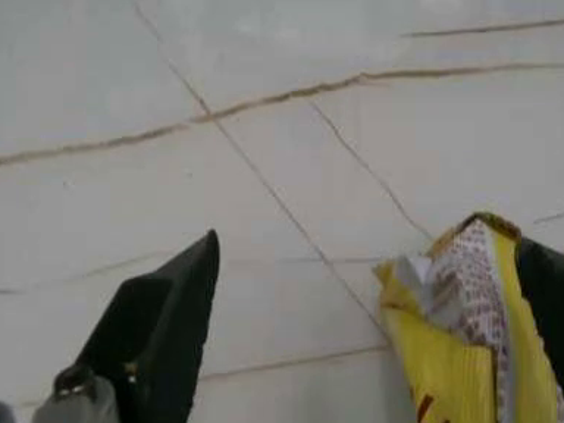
From the lens, the point at x=375, y=231 is about eight inches away.
Comparing how far the point at x=407, y=81 and the point at x=273, y=338 are from the camera, the nearer is the point at x=273, y=338.
The estimated depth of the point at x=175, y=19 from the camera is eleven inches.
The estimated distance from the point at x=273, y=338 to the point at x=407, y=81 is five inches.
Between the point at x=348, y=313 and the point at x=212, y=184, the one closer to the camera is the point at x=348, y=313.
The depth of the point at x=199, y=179 is eight inches.
